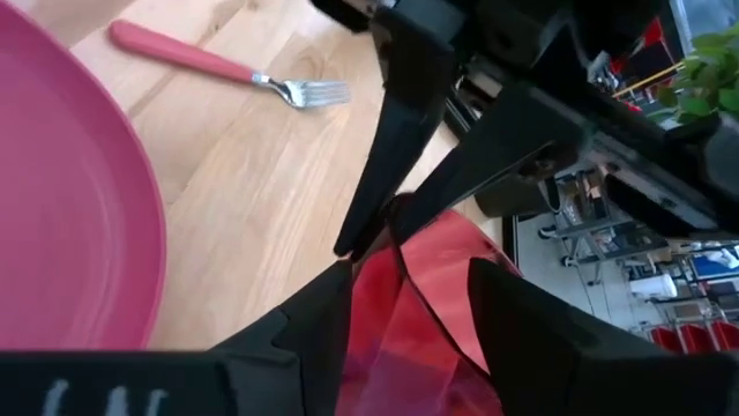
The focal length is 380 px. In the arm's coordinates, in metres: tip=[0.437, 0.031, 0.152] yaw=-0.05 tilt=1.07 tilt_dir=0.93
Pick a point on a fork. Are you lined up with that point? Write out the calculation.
Fork: pixel (306, 94)
Spot straight below the gripper: (393, 278)
Offset right in the image ≈ 0.052 m (measured parallel to the ground, though from here the point appears left of the landing spot)
Offset up in the image ≈ 0.199 m
Image right, in the arm's axes = (cos(yaw), sin(yaw)) = (cos(-0.05), sin(-0.05)) = (0.999, -0.050)
Image up, in the arm's axes = (-sin(yaw), cos(yaw)) = (0.050, 0.999)
Move = offset right * image right + offset up * image up = 0.052 * (0.999, -0.050) + 0.199 * (0.050, 0.999) = (0.062, 0.196) m
Target = tip + move = (0.437, 0.031) + (0.062, 0.196) = (0.499, 0.227) m
Length of the move = sqrt(0.062^2 + 0.196^2) = 0.206 m
Lined up (within 0.02 m)? 0.206 >= 0.02, so no
